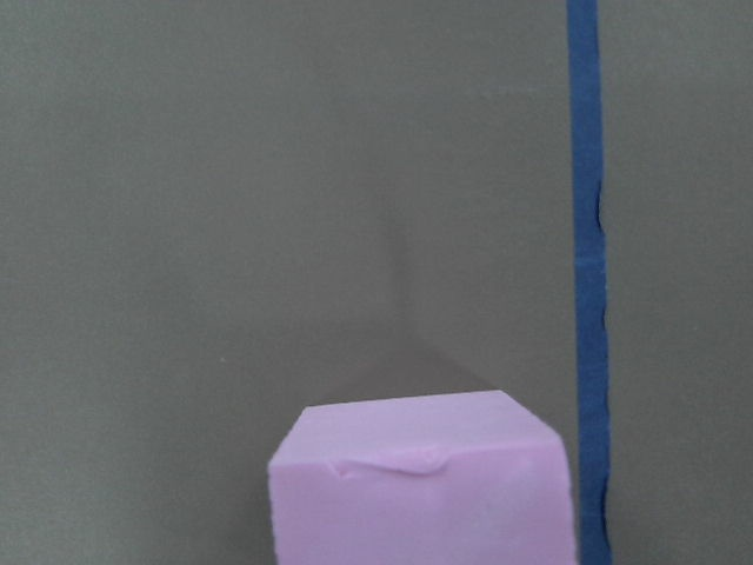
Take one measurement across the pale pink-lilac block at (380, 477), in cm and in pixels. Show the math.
Real size ≈ 6.1 cm
Edges: (268, 477), (571, 477)
Apparent size = 571 - 268 = 303 px
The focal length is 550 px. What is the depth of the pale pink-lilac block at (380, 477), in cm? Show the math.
Distance from the camera = focal length · real size / apparent size = 550 · 6.1 / 303 = 11.1 cm
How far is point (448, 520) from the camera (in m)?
0.109
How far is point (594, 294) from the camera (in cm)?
17.4
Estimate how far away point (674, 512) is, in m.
0.172
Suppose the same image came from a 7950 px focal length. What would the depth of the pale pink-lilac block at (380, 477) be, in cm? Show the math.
Distance from the camera = focal length · real size / apparent size = 7950 · 6.1 / 303 = 160.0 cm
